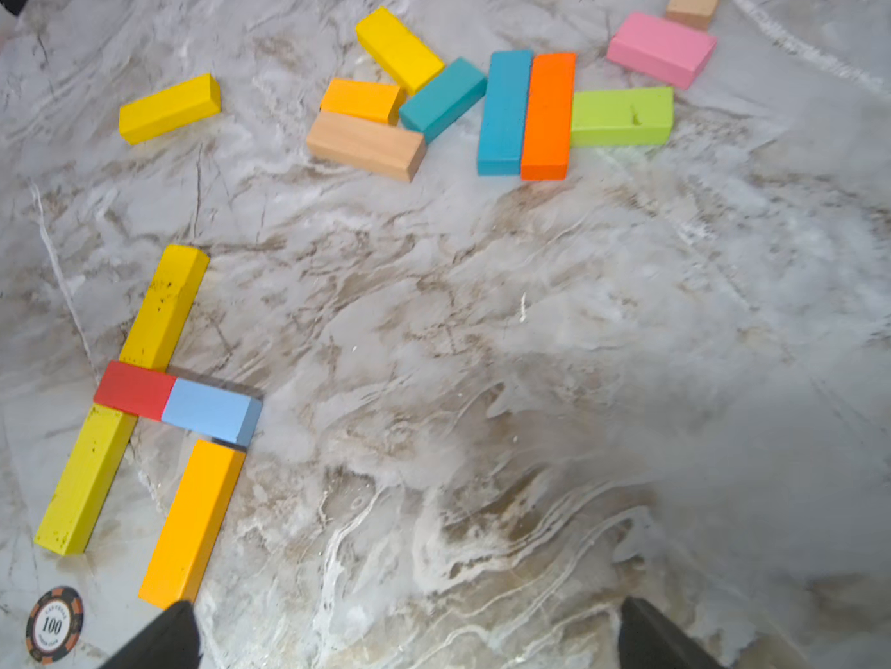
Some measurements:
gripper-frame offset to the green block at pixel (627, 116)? right: 13.5 cm, up: 10.4 cm, forward: 25.3 cm
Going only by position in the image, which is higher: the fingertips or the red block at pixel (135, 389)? the red block at pixel (135, 389)
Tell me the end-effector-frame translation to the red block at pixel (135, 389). left: 18.9 cm, down: 5.0 cm, forward: 19.5 cm
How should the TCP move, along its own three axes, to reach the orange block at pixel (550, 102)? right: 9.0 cm, up: 11.2 cm, forward: 27.3 cm
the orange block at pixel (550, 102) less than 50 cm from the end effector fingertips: yes
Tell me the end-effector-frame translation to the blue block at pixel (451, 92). right: 2.6 cm, up: 12.0 cm, forward: 29.9 cm
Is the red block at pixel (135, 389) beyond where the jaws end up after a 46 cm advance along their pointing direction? no
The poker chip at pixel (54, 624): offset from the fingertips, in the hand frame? left: 22.5 cm, down: 16.2 cm, forward: 11.3 cm
